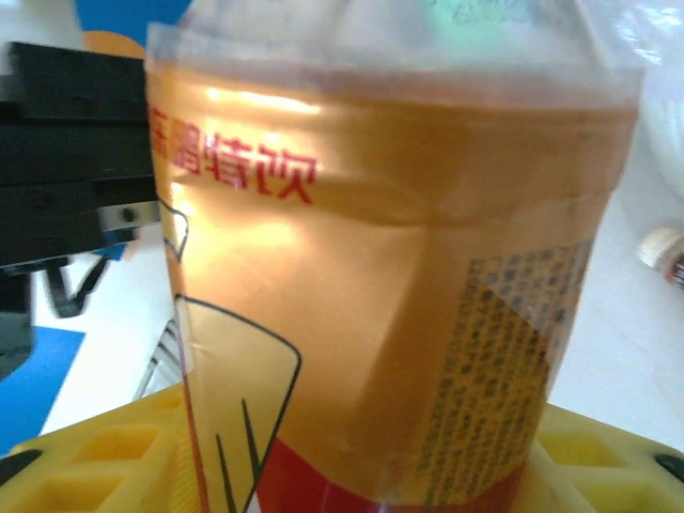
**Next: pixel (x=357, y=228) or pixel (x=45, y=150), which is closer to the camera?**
pixel (x=357, y=228)

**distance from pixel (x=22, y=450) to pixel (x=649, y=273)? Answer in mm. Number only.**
414

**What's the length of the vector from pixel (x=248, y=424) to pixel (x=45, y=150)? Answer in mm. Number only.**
125

